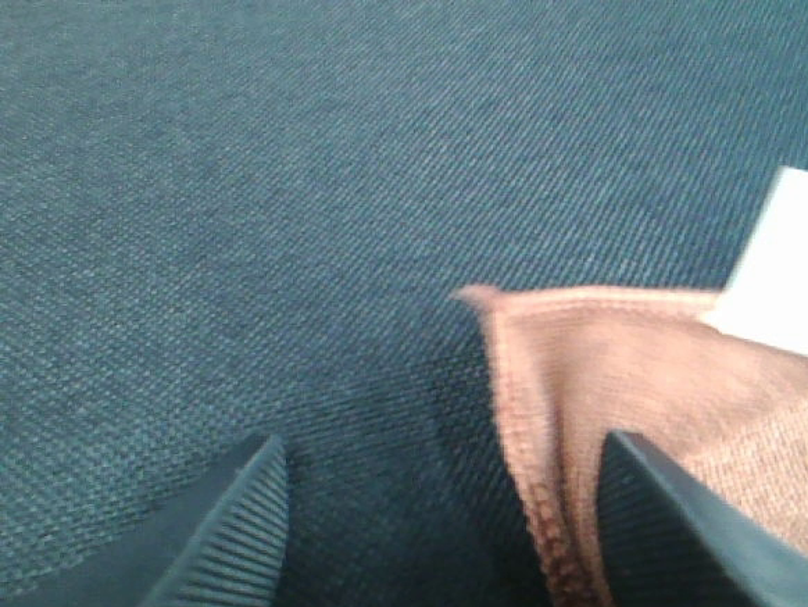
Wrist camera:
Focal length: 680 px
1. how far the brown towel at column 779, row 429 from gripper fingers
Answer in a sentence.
Measured from the fingertips, the brown towel is 6.8 centimetres away.
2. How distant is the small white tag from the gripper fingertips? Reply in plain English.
Straight-line range from the fingertips to the small white tag: 9.4 centimetres.
